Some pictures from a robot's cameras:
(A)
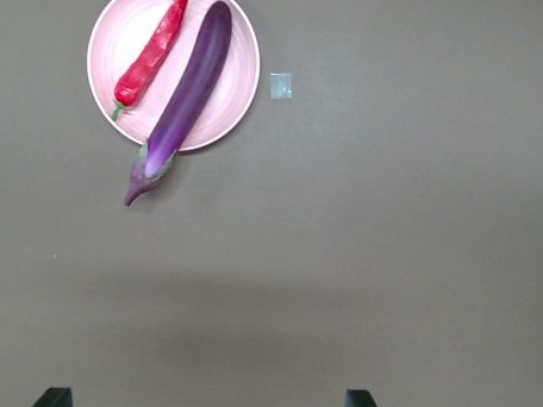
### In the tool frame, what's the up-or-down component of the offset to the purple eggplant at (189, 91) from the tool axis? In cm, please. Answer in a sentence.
From the hand camera's perspective, the purple eggplant at (189, 91) is offset from the gripper centerline by 18.0 centimeters up.

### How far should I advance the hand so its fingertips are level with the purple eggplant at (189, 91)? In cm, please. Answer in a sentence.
In the gripper's forward direction, the gap from the tips to the purple eggplant at (189, 91) measures 36.6 centimeters.

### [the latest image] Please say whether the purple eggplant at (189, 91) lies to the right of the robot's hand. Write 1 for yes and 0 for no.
0

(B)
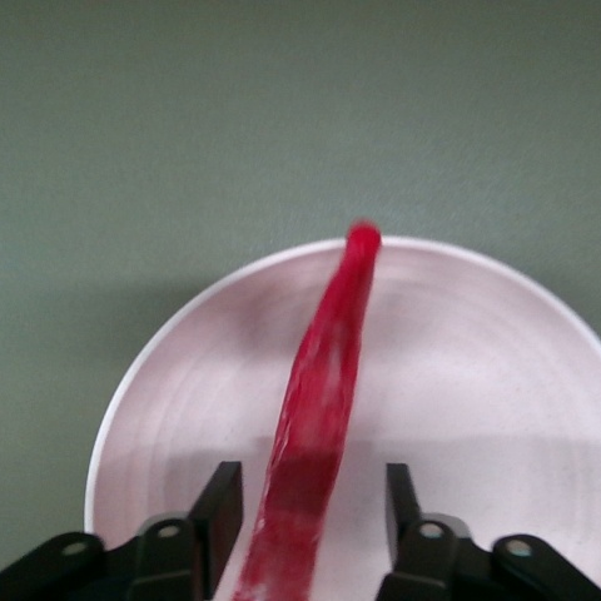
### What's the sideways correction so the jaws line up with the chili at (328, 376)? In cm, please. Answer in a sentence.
The horizontal offset in the image from the tool tip to the chili at (328, 376) is 0.5 centimeters right.

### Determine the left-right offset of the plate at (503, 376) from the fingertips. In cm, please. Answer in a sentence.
The horizontal offset in the image from the tool tip to the plate at (503, 376) is 7.0 centimeters right.

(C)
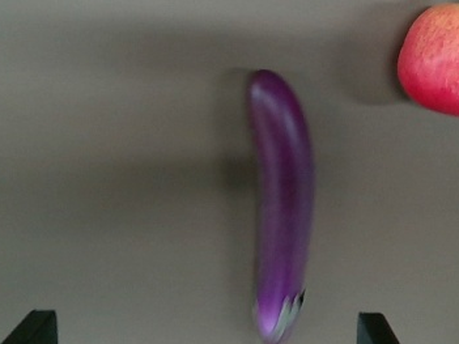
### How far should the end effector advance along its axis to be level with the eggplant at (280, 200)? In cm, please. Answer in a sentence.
Moving straight along its axis, the tool tip reaches the level of the eggplant at (280, 200) after 20.2 centimeters.

